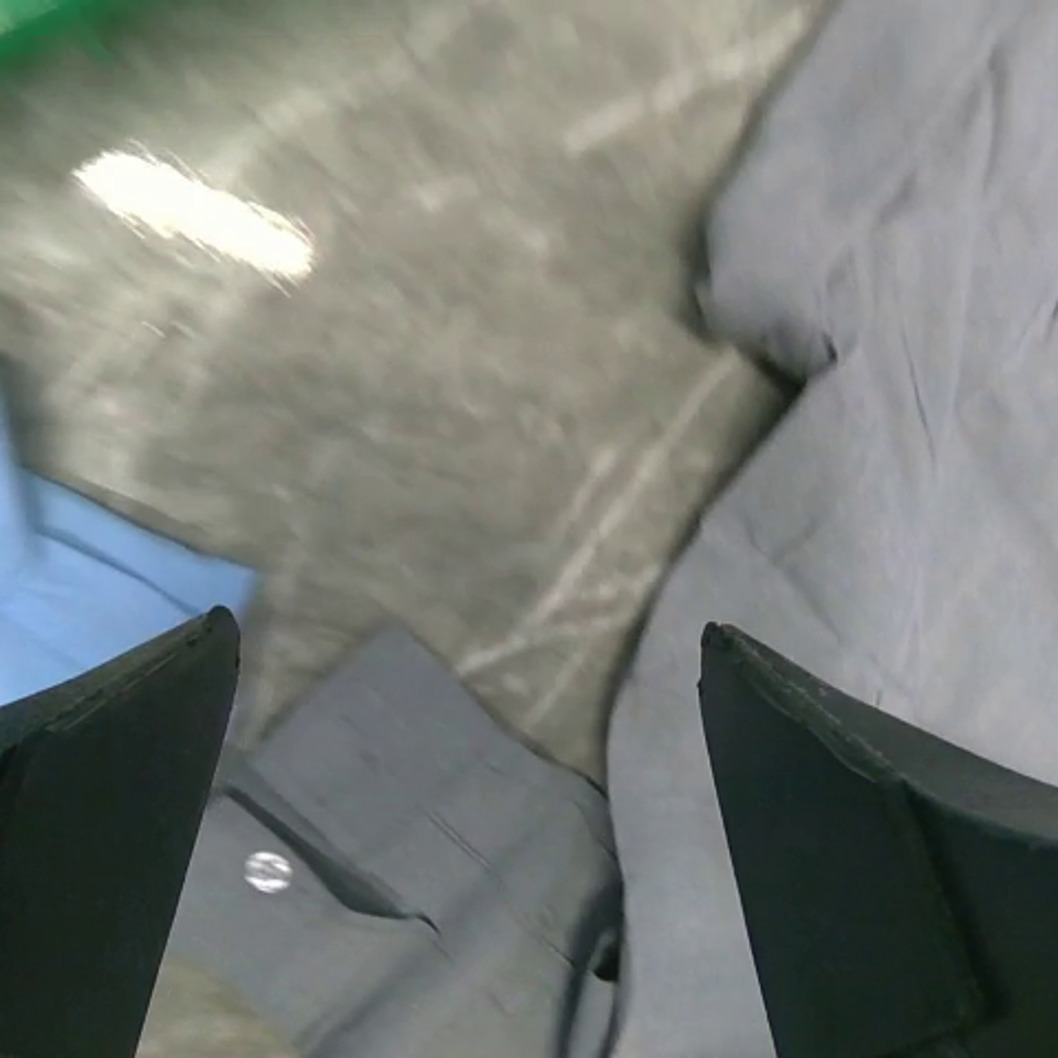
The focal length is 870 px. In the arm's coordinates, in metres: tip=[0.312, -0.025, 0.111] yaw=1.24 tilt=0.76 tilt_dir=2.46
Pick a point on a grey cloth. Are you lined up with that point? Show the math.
Grey cloth: at (959, 225)
Going straight down, the gripper lands at: (371, 536)
Error right in the picture ≈ 0.188 m
Error up in the picture ≈ 0.093 m
Picture right, in the arm's axes = (cos(yaw), sin(yaw)) = (cos(1.24), sin(1.24)) = (0.325, 0.946)
Picture up, in the arm's axes = (-sin(yaw), cos(yaw)) = (-0.946, 0.325)
Move = error right * picture right + error up * picture up = 0.188 * (0.325, 0.946) + 0.093 * (-0.946, 0.325) = (-0.027, 0.208) m
New position = tip + move = (0.312, -0.025) + (-0.027, 0.208) = (0.285, 0.183) m
Length of the move = sqrt((-0.027)^2 + 0.208^2) = 0.210 m
Lined up (within 0.02 m)? 0.210 >= 0.02, so no
